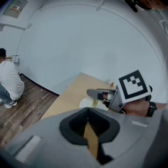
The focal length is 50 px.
> Would you say the spot at 122,70 is behind the spot at 73,90, depth-wise, from the camera's view? (Y/N)
Y
> What is the direct line distance between the spot at 58,68 and the spot at 90,79? Reply in plain English.
Measured in 3D, the distance from the spot at 58,68 to the spot at 90,79 is 57 cm.
> Relative to the camera, is the spot at 98,70 farther off than the spot at 90,79? (Y/N)
Y
> Taking 31 cm as the threshold, is the spot at 48,49 beyond it from the camera? (Y/N)
Y
> Where along the depth axis is the spot at 87,80, counting from the camera? Reply in plain English.
Relative to the camera, the spot at 87,80 sits at a depth of 55 cm.
> Guess how far the spot at 58,68 is from the lens. Reply in plain English.
The camera sees the spot at 58,68 at a depth of 75 cm.
